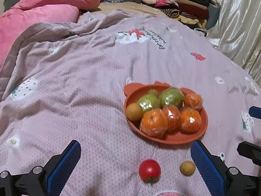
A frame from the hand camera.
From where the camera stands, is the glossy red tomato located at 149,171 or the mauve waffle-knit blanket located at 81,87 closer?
the glossy red tomato
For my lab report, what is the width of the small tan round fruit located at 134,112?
2.5 cm
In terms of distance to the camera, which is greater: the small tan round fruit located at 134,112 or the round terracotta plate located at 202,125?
the round terracotta plate
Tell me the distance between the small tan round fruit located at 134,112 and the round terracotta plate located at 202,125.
13.0 cm
